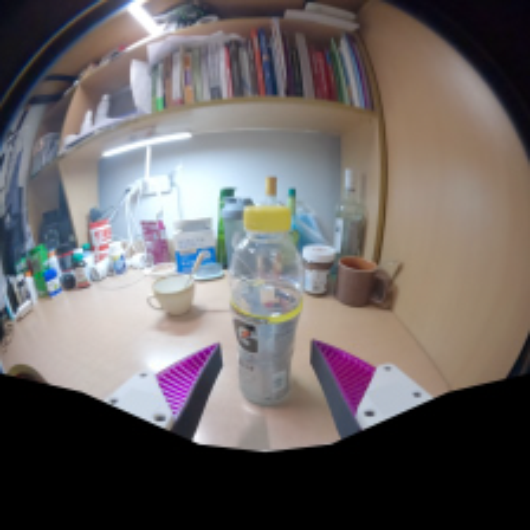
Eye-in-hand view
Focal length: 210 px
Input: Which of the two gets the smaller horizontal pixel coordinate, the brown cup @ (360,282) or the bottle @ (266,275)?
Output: The bottle
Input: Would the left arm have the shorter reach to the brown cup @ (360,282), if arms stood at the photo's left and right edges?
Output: No
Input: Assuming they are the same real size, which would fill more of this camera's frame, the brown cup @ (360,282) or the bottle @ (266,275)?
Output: The bottle
